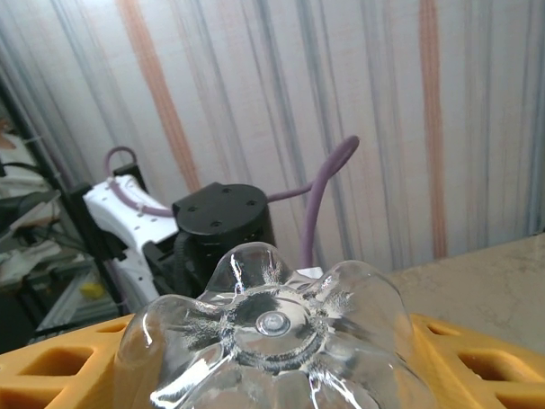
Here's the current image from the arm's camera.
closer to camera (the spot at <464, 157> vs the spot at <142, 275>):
the spot at <142, 275>
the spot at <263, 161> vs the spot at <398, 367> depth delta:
68.1 cm
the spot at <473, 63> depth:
69.3 cm
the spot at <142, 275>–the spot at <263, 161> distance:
36.0 cm
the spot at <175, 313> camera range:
7.6 cm
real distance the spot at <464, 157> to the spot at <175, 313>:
83.8 cm
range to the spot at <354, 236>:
83.8 cm
